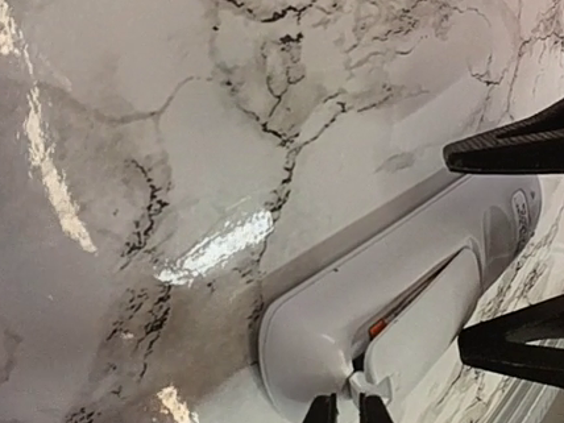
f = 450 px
distance camera to the spot at pixel x=77, y=231: 0.080 m
the spot at pixel x=195, y=219 depth estimate: 0.096 m
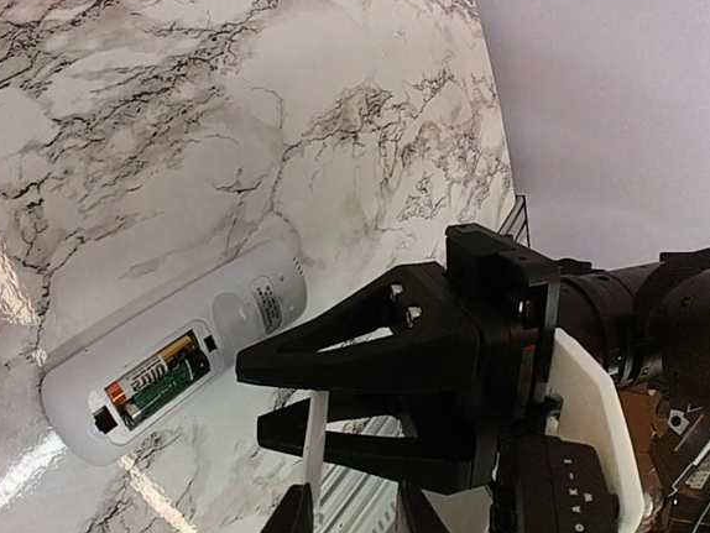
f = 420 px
distance camera to the spot at pixel x=694, y=226: 0.490 m
the spot at pixel x=245, y=74 depth estimate: 0.200 m
